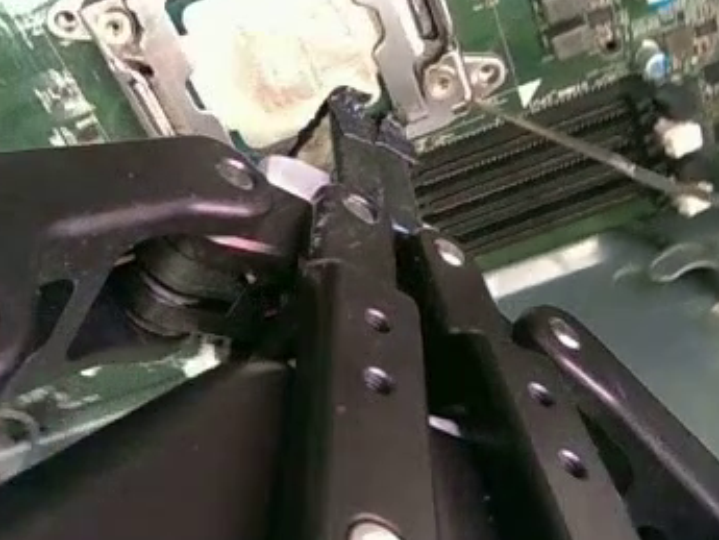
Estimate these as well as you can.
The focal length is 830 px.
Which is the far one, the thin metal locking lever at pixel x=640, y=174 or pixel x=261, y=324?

thin metal locking lever at pixel x=640, y=174

